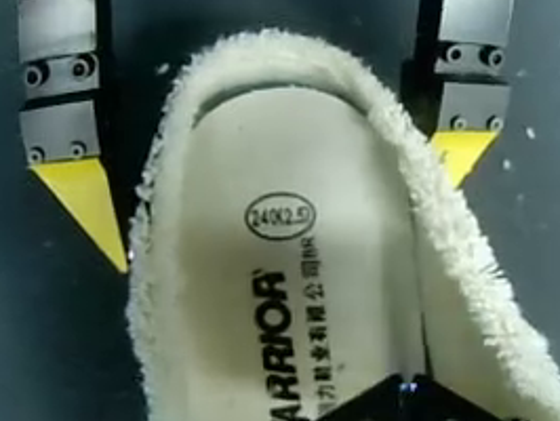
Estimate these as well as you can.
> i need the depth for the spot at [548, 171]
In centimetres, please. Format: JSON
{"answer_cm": 15.6}
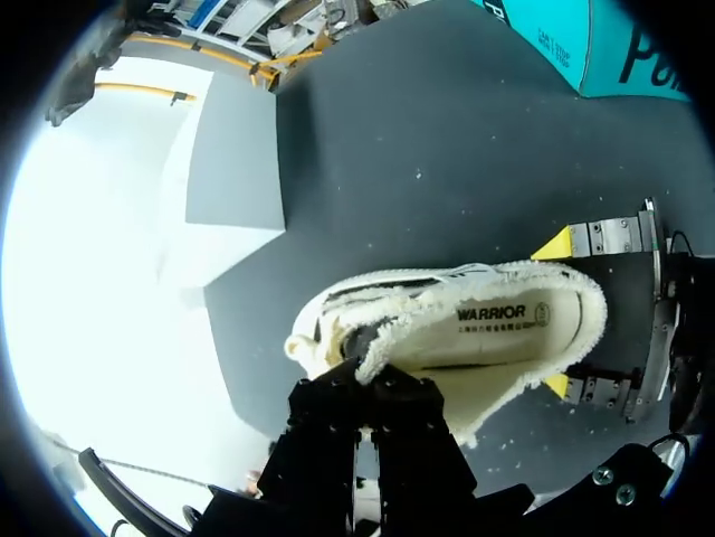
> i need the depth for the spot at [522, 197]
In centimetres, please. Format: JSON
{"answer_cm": 15.0}
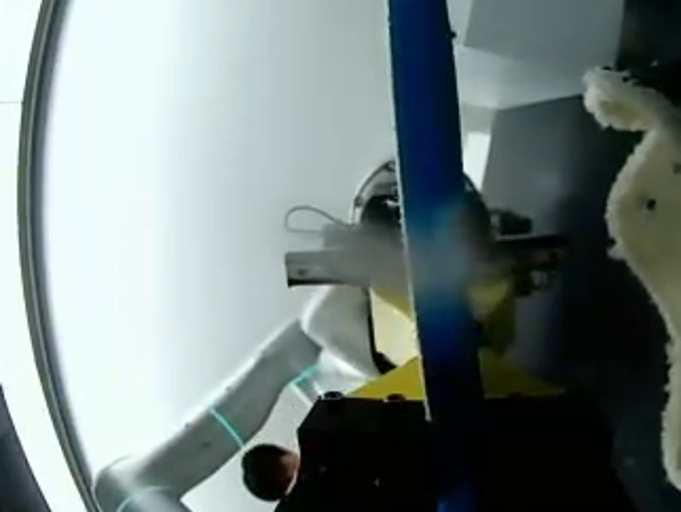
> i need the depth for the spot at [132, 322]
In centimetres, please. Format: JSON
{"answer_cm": 182.2}
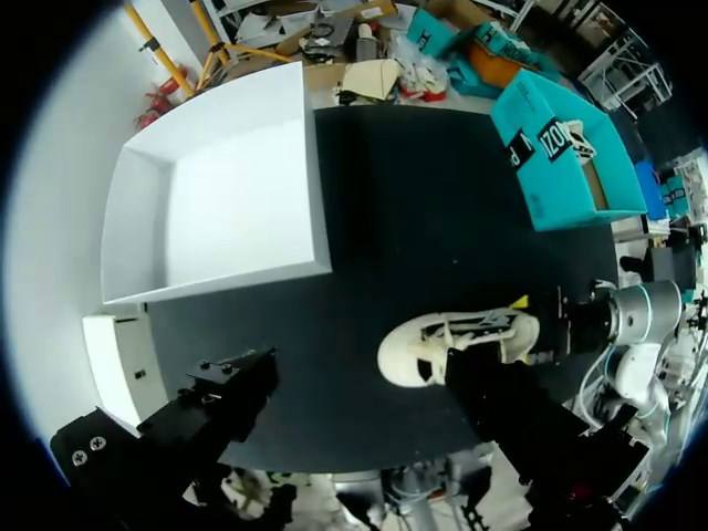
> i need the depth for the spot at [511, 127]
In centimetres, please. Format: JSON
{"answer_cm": 32.5}
